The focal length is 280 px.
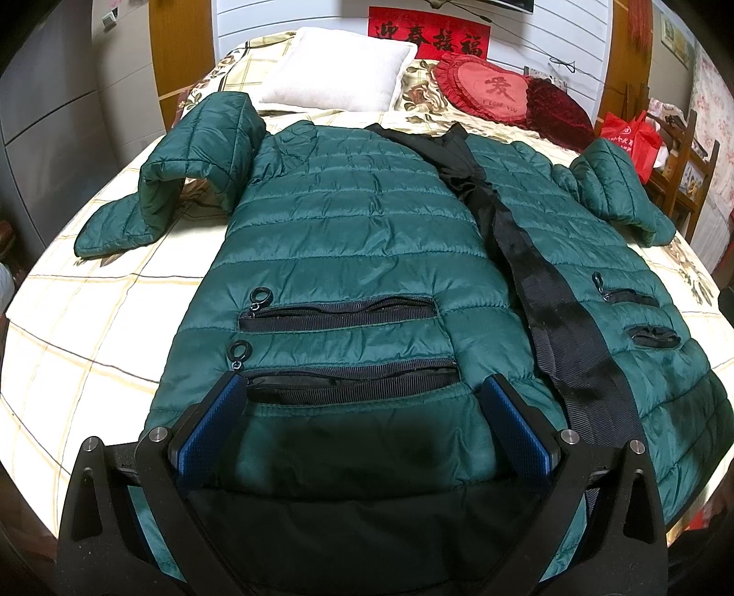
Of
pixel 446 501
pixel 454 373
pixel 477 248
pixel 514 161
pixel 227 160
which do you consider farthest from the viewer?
pixel 514 161

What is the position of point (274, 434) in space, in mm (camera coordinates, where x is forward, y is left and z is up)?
(109, 39, -58)

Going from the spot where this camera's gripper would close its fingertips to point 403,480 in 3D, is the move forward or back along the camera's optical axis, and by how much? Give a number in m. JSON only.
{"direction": "back", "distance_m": 0.036}

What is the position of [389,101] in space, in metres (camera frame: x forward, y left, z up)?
(0.646, -0.071, 0.553)

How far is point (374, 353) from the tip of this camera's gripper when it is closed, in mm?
12

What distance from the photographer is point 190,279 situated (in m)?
0.208

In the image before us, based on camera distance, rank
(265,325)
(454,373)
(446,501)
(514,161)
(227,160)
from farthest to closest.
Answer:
(514,161) > (227,160) > (265,325) > (454,373) > (446,501)

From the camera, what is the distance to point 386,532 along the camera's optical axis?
79mm

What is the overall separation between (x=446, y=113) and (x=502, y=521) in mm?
1079

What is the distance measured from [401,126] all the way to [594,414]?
58.3cm

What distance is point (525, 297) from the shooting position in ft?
0.476

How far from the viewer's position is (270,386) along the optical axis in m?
0.126

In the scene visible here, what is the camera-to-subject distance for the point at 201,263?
0.220 meters

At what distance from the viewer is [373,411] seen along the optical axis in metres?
0.116

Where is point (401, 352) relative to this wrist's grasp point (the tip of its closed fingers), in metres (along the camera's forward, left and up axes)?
(0.006, -0.019, 0.009)

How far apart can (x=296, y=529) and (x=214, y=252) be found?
0.227 meters

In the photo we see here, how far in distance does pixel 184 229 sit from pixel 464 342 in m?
0.285

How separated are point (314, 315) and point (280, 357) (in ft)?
0.099

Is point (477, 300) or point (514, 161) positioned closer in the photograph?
point (477, 300)

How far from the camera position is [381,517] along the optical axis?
3.31 inches

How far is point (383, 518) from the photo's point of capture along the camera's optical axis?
84 mm

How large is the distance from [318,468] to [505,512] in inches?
3.14

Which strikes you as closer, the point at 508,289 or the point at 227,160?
the point at 508,289

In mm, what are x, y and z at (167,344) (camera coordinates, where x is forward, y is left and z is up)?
(165, 140, -32)

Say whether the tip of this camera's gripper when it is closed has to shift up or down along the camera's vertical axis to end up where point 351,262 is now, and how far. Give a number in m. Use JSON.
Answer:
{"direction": "up", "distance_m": 0.059}

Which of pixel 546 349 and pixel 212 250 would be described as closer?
pixel 546 349

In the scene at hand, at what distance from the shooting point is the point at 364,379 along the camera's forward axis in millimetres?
128
